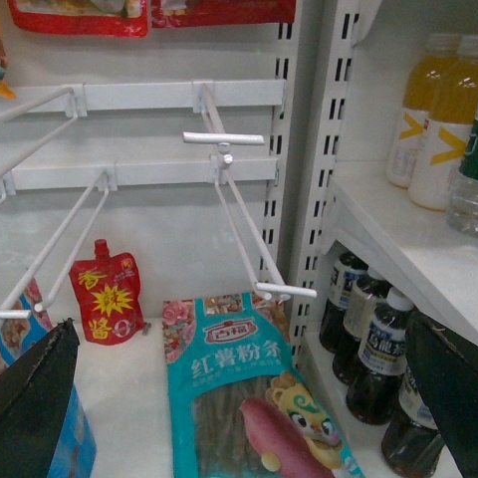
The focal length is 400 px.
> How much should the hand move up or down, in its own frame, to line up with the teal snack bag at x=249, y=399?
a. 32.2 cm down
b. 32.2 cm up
a
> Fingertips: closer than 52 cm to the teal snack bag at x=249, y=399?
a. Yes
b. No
a
